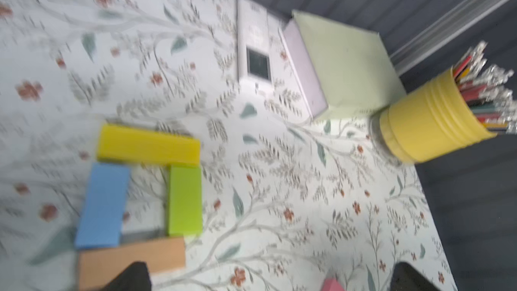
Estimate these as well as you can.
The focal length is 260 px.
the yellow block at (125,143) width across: 3.0 centimetres.
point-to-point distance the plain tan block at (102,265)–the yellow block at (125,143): 9.2 centimetres.
